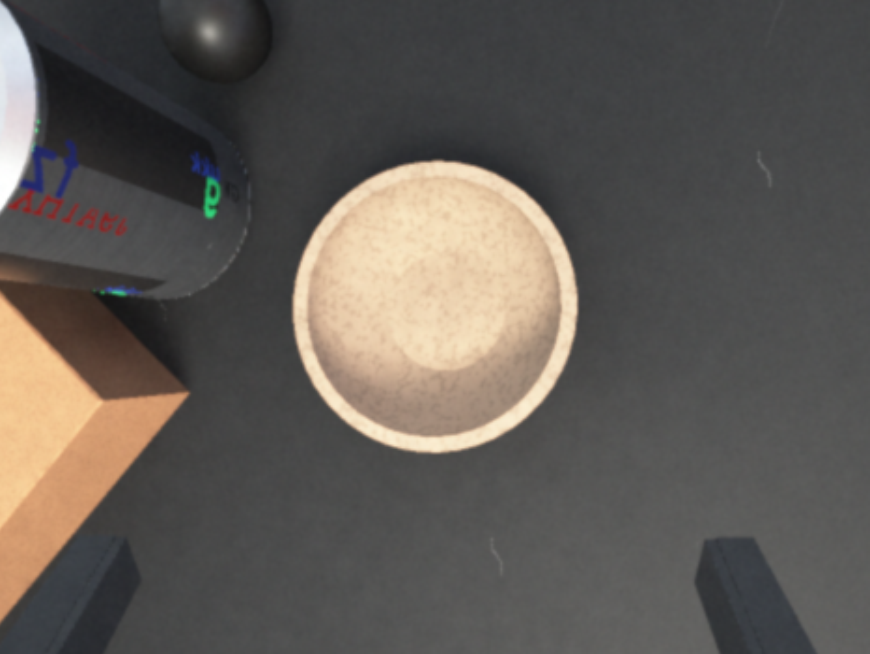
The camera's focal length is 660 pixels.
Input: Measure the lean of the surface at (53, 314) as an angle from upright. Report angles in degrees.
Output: 0°
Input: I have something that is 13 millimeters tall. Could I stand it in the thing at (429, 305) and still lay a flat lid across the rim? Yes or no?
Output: yes
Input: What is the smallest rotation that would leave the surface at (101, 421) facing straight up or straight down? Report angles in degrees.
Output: 90°
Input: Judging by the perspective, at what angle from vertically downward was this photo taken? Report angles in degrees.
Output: 13°
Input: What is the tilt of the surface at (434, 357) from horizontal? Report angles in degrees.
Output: 1°
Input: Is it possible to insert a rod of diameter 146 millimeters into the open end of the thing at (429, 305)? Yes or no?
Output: no
